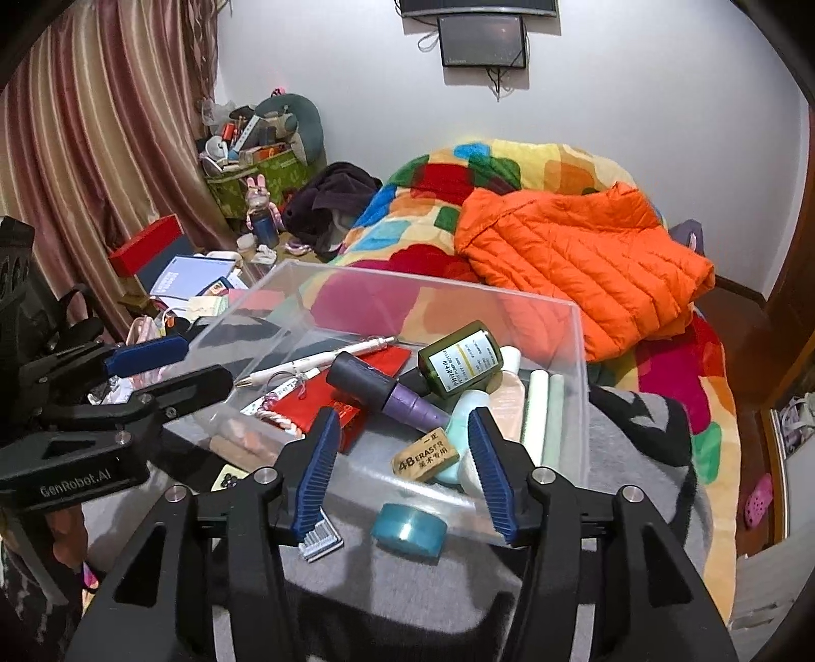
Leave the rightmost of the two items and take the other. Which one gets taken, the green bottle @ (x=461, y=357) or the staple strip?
the staple strip

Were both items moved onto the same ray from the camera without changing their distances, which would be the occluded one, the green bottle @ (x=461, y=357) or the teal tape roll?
the green bottle

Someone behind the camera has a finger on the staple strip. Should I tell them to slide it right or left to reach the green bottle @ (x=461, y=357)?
right

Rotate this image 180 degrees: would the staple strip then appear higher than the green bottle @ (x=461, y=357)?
yes

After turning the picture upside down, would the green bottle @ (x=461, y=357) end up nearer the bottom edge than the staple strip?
yes

